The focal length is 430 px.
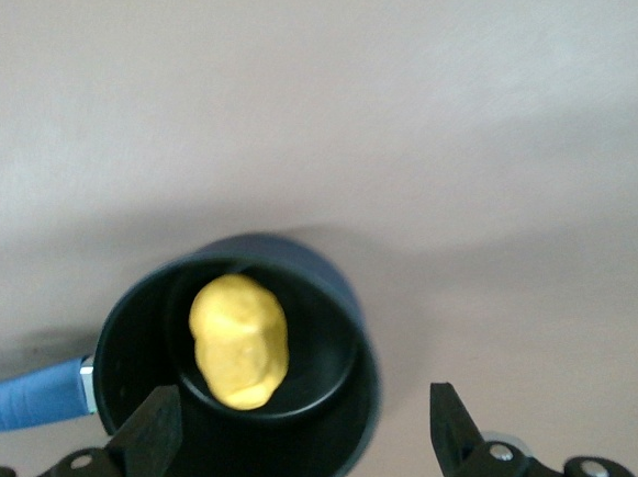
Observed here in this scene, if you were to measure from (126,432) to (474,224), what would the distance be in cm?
25.8

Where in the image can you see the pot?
(346, 301)

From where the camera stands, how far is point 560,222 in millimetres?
302

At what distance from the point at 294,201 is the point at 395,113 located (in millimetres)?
94

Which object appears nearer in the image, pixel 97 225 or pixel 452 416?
pixel 452 416

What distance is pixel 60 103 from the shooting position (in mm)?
302

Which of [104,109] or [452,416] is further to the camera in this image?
[104,109]

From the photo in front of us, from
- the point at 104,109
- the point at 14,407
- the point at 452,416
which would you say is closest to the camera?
the point at 452,416

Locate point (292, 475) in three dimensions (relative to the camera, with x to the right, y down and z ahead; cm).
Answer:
(-1.7, 15.8, 28.3)

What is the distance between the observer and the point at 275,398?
1.104 ft

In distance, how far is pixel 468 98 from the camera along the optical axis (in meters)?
0.29

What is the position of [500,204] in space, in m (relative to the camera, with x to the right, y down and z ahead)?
(0.131, -0.025, 0.301)

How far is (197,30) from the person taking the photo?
288 mm

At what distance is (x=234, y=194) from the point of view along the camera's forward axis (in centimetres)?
30.9

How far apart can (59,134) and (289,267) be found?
203mm

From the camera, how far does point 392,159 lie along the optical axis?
29.8 centimetres

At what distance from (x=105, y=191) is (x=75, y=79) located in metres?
0.08

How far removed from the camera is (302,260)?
26.7cm
